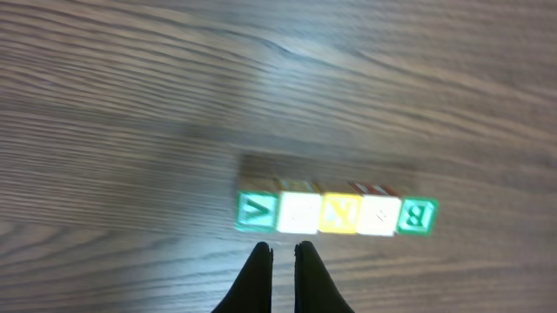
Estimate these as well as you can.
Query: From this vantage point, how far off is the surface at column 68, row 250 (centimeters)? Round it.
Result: 22
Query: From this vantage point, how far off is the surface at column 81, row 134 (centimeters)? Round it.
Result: 20
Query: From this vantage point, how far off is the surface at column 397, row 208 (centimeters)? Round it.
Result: 21
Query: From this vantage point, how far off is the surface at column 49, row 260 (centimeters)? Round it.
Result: 22
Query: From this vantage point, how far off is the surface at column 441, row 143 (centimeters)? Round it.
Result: 23
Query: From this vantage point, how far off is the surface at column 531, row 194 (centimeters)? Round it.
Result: 26
